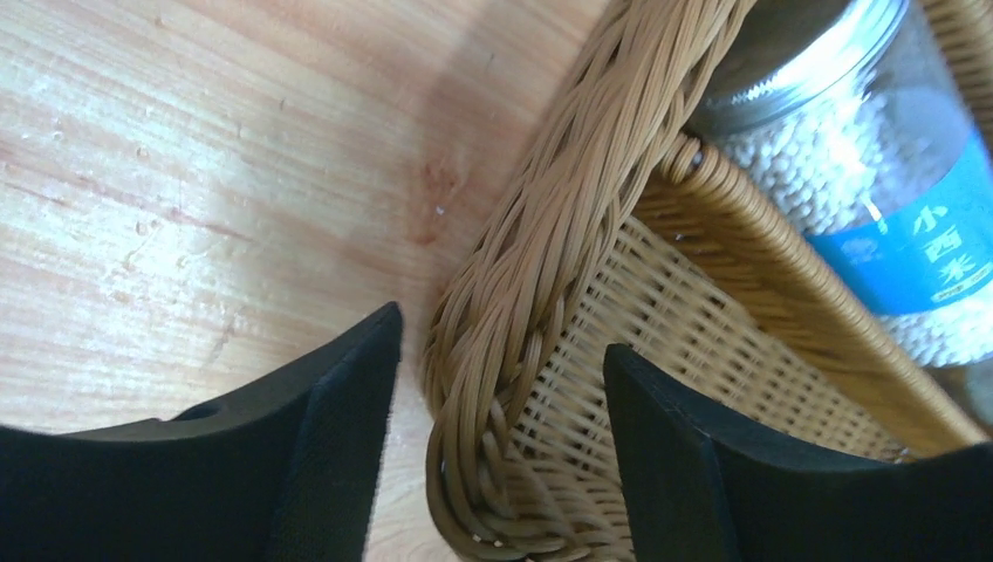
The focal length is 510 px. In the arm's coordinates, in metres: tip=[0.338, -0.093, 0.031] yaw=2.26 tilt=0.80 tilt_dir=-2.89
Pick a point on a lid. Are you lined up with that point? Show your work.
Lid: at (805, 40)
Going straight down, the gripper lands at: (477, 330)
Error right in the image ≈ 0.056 m
Error up in the image ≈ 0.082 m
Image right, in the arm's axes = (cos(yaw), sin(yaw)) = (cos(2.26), sin(2.26)) = (-0.636, 0.772)
Image up, in the arm's axes = (-sin(yaw), cos(yaw)) = (-0.772, -0.636)
Move = error right × image right + error up × image up = 0.056 × (-0.636, 0.772) + 0.082 × (-0.772, -0.636) = (-0.099, -0.009) m
Target = tip + move = (0.338, -0.093) + (-0.099, -0.009) = (0.239, -0.102) m
Distance to move = √((-0.099)² + (-0.009)²) = 0.099 m
Lined up (within 0.02 m)? 0.099 ≥ 0.02, so no
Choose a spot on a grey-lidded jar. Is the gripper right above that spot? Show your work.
Grey-lidded jar: at (833, 110)
Going straight down, the gripper lands at: (477, 330)
Error right in the image ≈ 0.072 m
Error up in the image ≈ 0.068 m
Image right, in the arm's axes = (cos(yaw), sin(yaw)) = (cos(2.26), sin(2.26)) = (-0.636, 0.772)
Image up, in the arm's axes = (-sin(yaw), cos(yaw)) = (-0.772, -0.636)
Move = error right × image right + error up × image up = 0.072 × (-0.636, 0.772) + 0.068 × (-0.772, -0.636) = (-0.098, 0.012) m
Target = tip + move = (0.338, -0.093) + (-0.098, 0.012) = (0.240, -0.081) m
Distance to move = √((-0.098)² + 0.012²) = 0.099 m
Lined up (within 0.02 m)? 0.099 ≥ 0.02, so no
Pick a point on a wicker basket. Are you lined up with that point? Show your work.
Wicker basket: at (639, 252)
Going straight down, the gripper lands at: (477, 330)
Error right in the image ≈ 0.054 m
Error up in the image ≈ 0.027 m
Image right, in the arm's axes = (cos(yaw), sin(yaw)) = (cos(2.26), sin(2.26)) = (-0.636, 0.772)
Image up, in the arm's axes = (-sin(yaw), cos(yaw)) = (-0.772, -0.636)
Move = error right × image right + error up × image up = 0.054 × (-0.636, 0.772) + 0.027 × (-0.772, -0.636) = (-0.055, 0.025) m
Target = tip + move = (0.338, -0.093) + (-0.055, 0.025) = (0.283, -0.068) m
Distance to move = √((-0.055)² + 0.025²) = 0.060 m
Lined up (within 0.02 m)? 0.060 ≥ 0.02, so no
